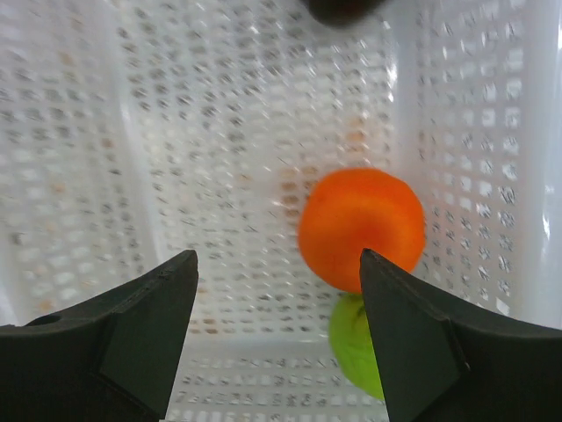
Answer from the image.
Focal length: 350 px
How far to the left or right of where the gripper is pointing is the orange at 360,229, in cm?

right: 4.2 centimeters

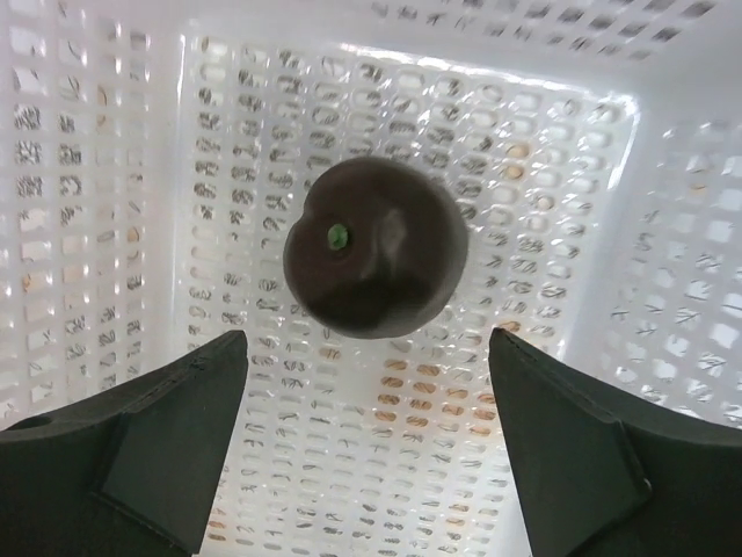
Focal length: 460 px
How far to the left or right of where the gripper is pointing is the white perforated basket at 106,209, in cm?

left: 9.9 centimeters

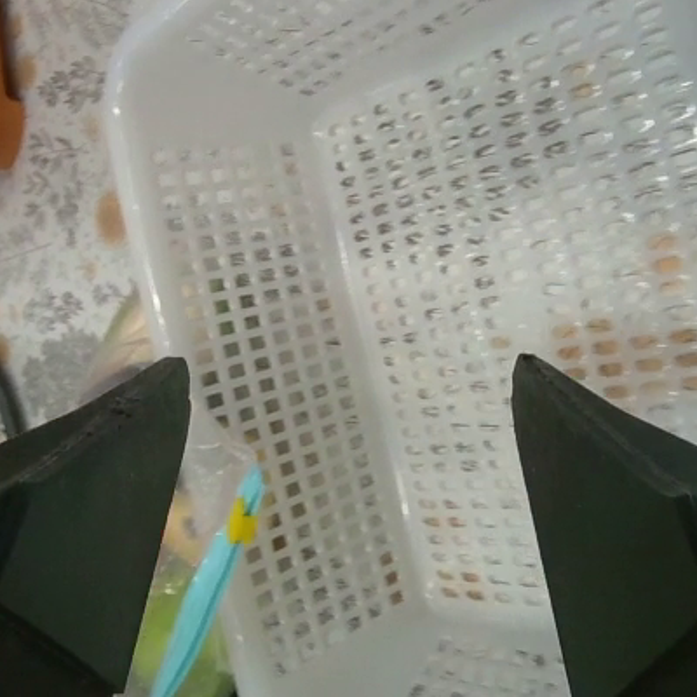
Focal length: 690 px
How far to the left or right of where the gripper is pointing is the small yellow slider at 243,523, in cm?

left: 3.7 centimeters

